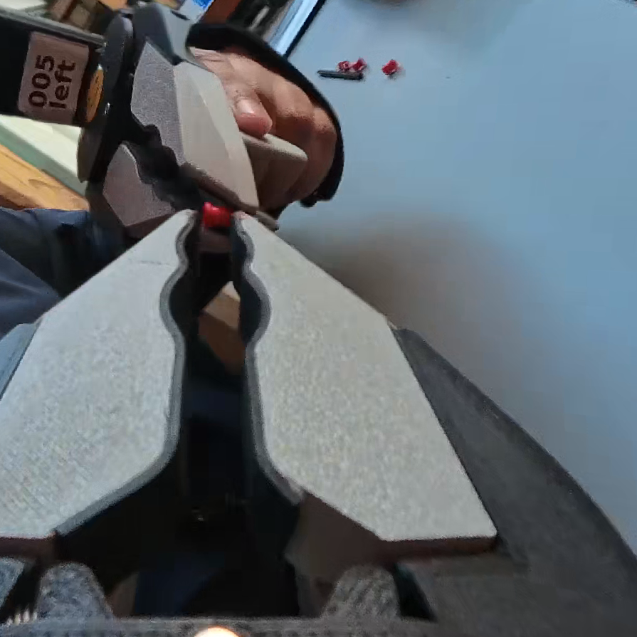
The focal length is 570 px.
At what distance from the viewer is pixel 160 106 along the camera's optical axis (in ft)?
0.588

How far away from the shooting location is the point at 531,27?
11.41 inches

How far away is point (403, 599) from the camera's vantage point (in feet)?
0.216

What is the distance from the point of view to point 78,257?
434 millimetres

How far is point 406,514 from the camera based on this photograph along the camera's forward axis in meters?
0.072

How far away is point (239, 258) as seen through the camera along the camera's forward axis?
0.125 m

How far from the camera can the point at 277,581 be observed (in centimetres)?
27.2

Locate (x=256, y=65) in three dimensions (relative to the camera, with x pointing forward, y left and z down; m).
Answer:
(0.252, 0.030, -0.117)

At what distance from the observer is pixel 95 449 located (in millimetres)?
72

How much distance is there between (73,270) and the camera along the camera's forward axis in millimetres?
426
